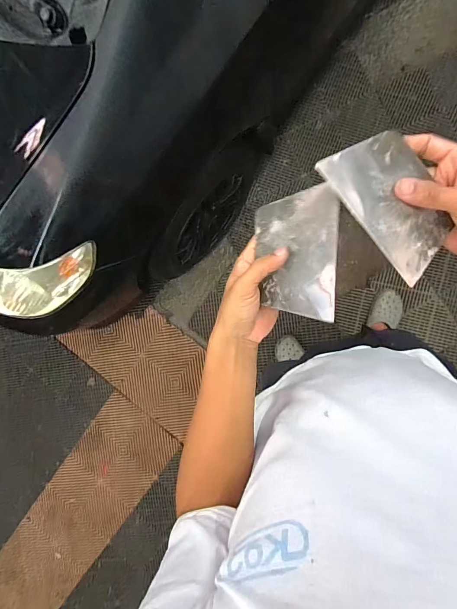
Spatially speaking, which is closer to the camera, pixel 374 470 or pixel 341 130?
pixel 374 470

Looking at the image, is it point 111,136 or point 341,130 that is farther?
point 341,130

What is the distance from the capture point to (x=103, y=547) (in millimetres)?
1609

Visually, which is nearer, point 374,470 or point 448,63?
point 374,470

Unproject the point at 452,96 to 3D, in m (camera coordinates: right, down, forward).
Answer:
(0.875, -0.816, 1.350)

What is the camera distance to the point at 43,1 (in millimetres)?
618

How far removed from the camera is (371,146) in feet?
1.102

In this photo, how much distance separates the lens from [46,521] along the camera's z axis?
1.636 meters

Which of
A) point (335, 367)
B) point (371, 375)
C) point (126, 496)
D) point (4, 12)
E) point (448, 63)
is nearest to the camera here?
point (371, 375)

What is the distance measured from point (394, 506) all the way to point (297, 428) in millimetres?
143

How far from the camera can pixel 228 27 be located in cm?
69.8

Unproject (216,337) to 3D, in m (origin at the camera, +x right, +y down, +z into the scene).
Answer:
(-0.015, 0.040, 0.412)

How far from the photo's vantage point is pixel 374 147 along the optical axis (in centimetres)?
33.7

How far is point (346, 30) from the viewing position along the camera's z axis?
1286 millimetres

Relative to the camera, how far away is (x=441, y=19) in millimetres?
1407

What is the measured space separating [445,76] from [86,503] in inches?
93.51

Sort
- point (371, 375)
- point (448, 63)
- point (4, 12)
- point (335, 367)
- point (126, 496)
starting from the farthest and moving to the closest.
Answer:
point (126, 496) → point (448, 63) → point (4, 12) → point (335, 367) → point (371, 375)

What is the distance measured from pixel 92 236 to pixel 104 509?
138.0 cm

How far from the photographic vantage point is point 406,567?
203 millimetres

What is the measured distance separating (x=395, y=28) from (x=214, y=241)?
1156mm

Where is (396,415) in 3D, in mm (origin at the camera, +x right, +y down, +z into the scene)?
(159, 106, 328)

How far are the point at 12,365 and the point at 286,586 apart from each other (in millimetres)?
1791

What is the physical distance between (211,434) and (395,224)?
31.1 cm
